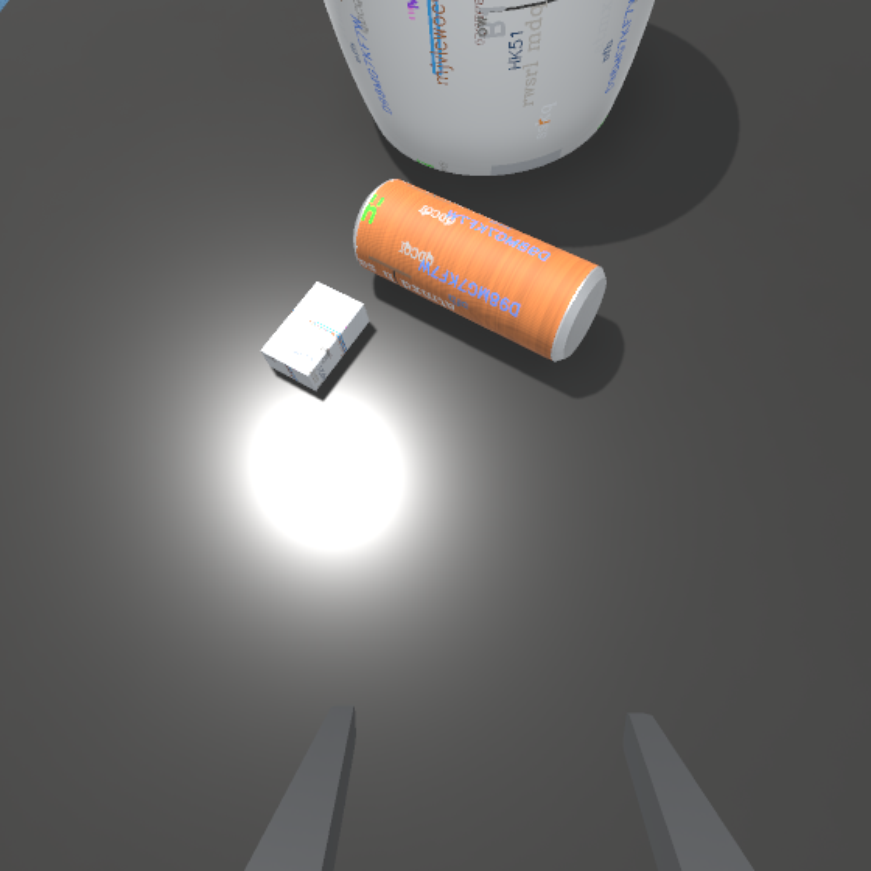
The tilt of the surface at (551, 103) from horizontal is 81 deg.
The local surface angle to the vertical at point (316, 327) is 90 deg.
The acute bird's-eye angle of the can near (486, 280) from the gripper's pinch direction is 32 deg.
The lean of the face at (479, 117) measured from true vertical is 9 deg.
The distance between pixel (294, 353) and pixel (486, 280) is 111 mm.
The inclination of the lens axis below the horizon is 64 deg.
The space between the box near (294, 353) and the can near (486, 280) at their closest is 20 mm.
